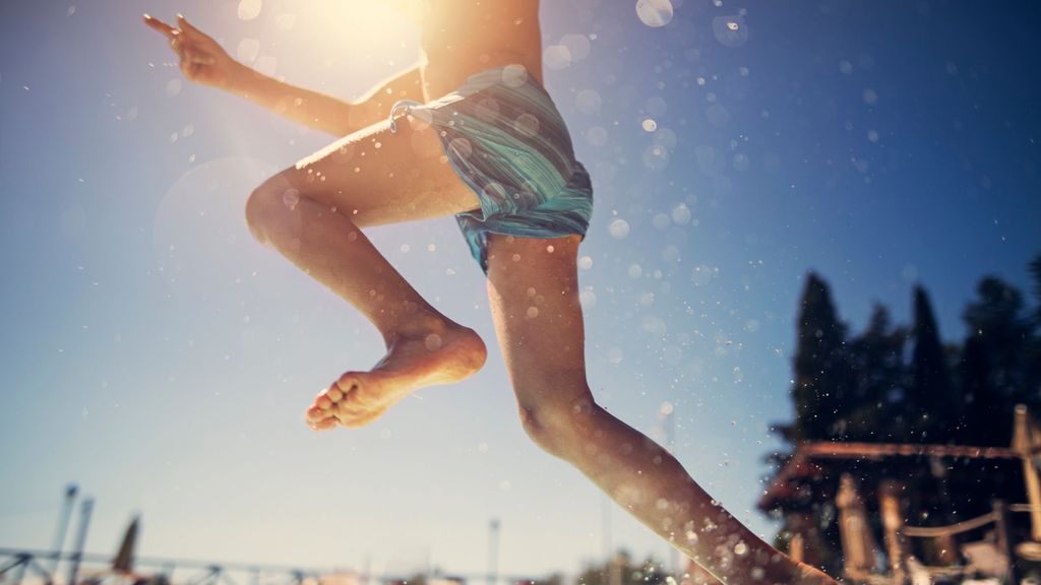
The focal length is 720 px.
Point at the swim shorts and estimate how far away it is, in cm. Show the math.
Pixel: (509, 158)
Endpoints: (462, 87), (561, 236)
Size in pixels = √((561 - 462)² + (236 - 87)²) = 179 px
True size ≈ 19.0 cm
Distance from the camera = focal length · true size / size in pixels = 720 · 19.0 / 179 = 76.4 cm
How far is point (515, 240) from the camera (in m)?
0.859
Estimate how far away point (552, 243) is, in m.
0.864
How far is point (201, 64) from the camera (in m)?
0.909
